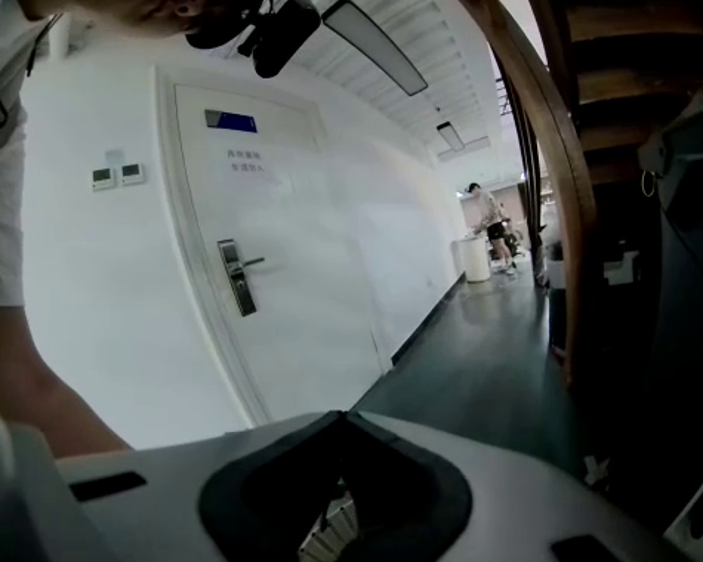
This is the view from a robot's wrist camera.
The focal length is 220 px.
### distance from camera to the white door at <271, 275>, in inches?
Somewhere near 41.0 inches.

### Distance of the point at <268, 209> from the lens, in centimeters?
About 108.6 centimeters.

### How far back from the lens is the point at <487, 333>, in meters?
1.735 meters, roughly.

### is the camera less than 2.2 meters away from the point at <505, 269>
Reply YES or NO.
NO

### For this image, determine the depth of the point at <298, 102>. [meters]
1.356 meters from the camera.

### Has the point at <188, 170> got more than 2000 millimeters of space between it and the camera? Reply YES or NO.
NO

